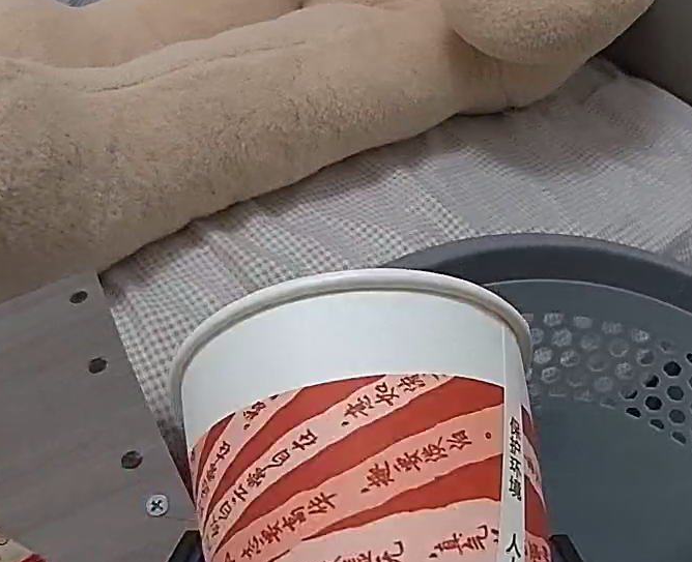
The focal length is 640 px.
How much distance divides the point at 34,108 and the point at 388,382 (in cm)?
33.4

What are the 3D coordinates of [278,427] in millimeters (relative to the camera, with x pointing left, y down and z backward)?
(10, 22, -93)

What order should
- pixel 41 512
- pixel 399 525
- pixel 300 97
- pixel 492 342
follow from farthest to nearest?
pixel 300 97, pixel 41 512, pixel 492 342, pixel 399 525

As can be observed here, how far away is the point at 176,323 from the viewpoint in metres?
0.410

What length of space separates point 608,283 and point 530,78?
39.8 centimetres

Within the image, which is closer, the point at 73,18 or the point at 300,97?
the point at 300,97

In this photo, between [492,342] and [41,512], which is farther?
[41,512]

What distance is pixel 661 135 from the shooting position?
661mm

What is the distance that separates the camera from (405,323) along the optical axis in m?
0.099

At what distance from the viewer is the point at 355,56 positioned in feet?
1.643

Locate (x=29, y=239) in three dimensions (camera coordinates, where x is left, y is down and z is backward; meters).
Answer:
(0.187, -0.030, -0.345)

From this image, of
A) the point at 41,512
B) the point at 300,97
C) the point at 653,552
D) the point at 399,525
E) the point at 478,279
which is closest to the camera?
the point at 399,525

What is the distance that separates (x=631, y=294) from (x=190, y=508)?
0.205 metres

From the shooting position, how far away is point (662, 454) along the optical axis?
291 mm

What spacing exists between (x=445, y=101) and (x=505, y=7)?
12.1 centimetres

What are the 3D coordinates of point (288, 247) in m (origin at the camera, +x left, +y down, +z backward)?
(0.043, -0.025, -0.474)

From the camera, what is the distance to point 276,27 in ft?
1.662

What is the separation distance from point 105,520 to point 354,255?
31.0 centimetres

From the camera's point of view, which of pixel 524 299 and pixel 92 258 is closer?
pixel 524 299

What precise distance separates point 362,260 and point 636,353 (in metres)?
0.232

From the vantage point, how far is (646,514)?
0.990 feet

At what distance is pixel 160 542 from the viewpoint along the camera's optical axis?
0.609 ft

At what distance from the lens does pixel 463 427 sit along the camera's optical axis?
0.093 m
